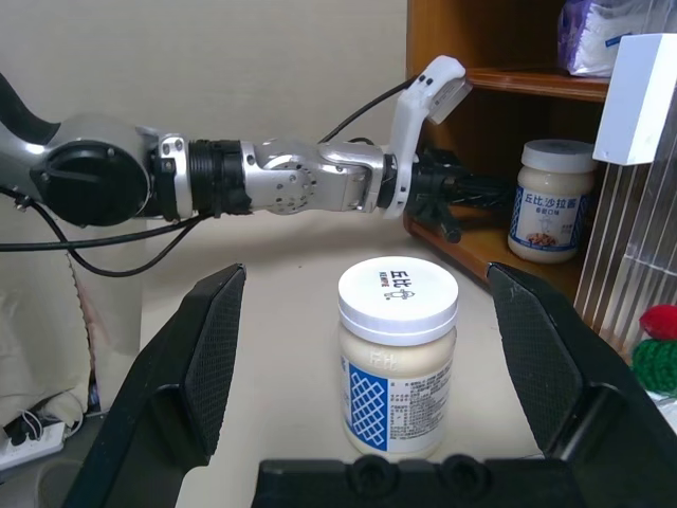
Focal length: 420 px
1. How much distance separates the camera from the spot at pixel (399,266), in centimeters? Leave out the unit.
21.3
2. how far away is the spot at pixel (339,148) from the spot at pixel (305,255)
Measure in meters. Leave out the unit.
0.126
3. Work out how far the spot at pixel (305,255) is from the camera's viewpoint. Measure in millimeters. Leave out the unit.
422
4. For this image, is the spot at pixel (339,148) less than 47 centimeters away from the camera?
Yep
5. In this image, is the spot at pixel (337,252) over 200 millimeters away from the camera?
Yep
